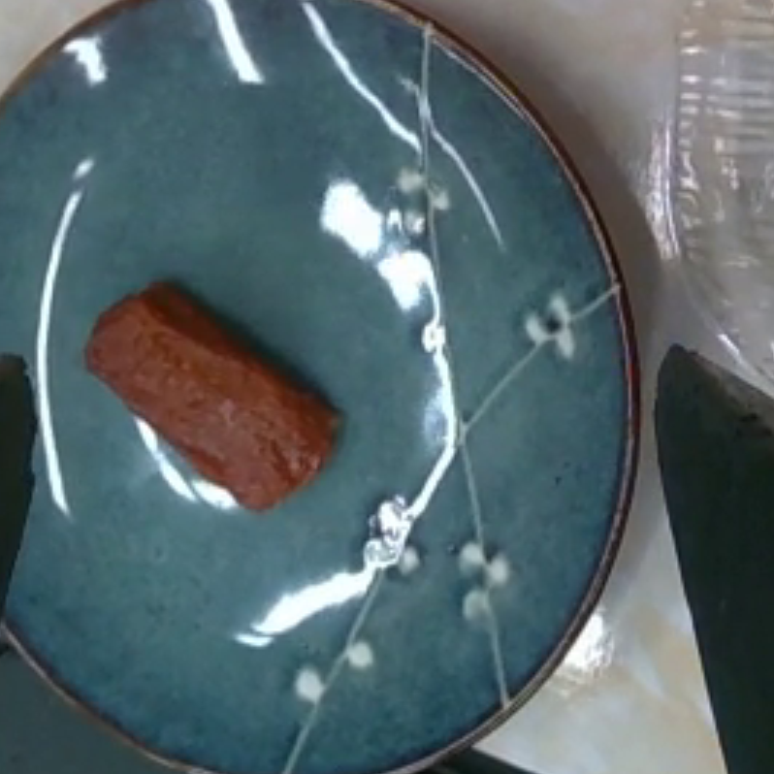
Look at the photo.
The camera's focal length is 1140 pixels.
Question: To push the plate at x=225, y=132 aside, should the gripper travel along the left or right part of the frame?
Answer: Left.

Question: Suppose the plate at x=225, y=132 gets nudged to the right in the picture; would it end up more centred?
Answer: Yes.

